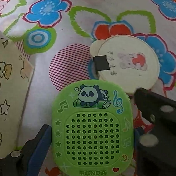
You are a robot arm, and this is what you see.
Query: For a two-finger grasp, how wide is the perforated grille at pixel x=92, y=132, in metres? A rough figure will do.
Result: 0.05m
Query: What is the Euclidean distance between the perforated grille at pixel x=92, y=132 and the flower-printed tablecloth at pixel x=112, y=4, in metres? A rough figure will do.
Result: 0.19m
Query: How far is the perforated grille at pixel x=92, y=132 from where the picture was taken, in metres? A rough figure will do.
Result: 0.11m
